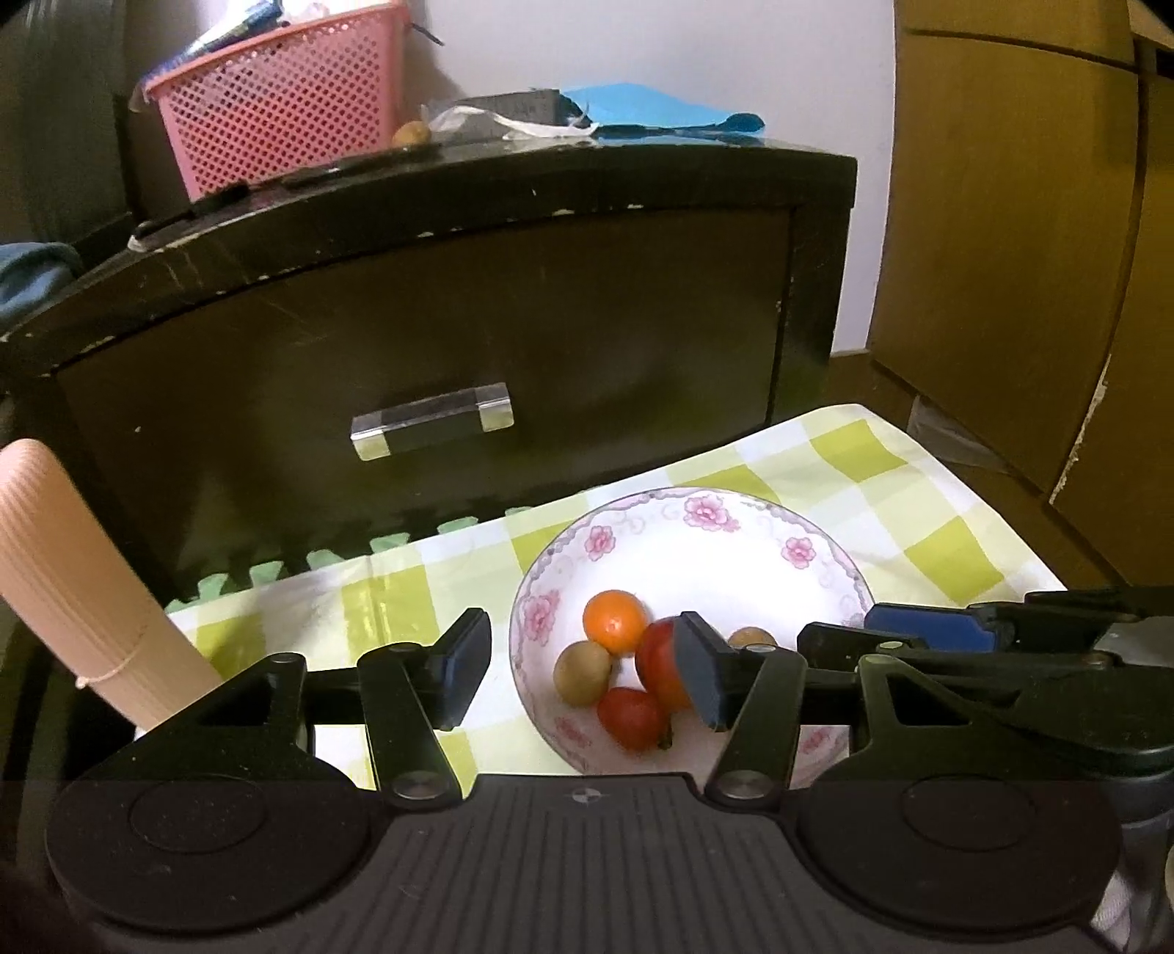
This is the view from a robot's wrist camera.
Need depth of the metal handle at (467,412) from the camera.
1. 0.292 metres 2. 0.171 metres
1
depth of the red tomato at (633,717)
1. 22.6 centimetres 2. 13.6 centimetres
1
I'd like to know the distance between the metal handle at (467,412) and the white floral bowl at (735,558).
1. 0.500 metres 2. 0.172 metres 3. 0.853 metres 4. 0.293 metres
2
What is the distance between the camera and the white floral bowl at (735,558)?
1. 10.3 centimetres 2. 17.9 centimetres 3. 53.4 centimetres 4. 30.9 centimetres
4
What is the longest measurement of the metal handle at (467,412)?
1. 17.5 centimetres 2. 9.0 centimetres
2
